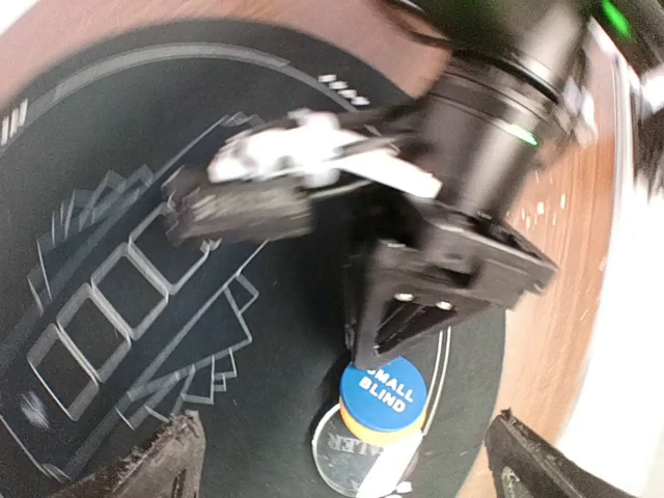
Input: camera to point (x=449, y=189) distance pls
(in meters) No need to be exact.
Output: Somewhere near 0.12m.
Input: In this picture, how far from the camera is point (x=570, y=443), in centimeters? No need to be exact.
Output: It's 21cm away.
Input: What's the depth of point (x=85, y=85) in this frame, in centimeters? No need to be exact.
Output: 21cm, roughly.
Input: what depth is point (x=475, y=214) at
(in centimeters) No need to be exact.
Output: About 12cm.
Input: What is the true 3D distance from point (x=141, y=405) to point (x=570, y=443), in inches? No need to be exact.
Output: About 12in.
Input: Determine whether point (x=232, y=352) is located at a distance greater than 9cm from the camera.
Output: Yes
